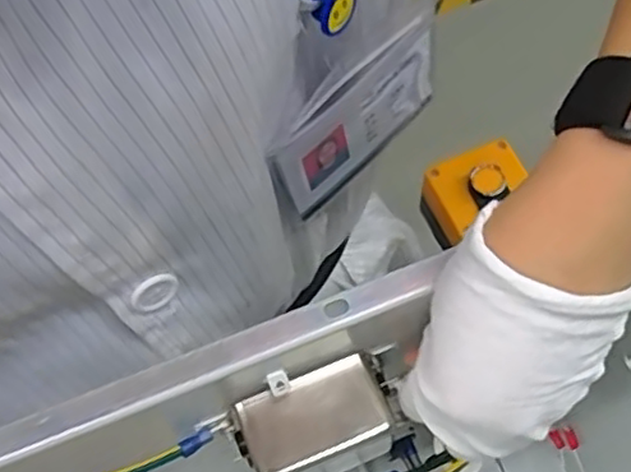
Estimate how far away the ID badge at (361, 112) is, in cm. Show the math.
Edges: (278, 178), (433, 23)
Physical size: about 9.8 cm
Apparent size = sqrt((433 - 278)^2 + (178 - 23)^2) = 219 px
Focal length: about 730 px
Distance from the camera = focal length * physical size / apparent size = 730 * 9.8 / 219 = 32.7 cm
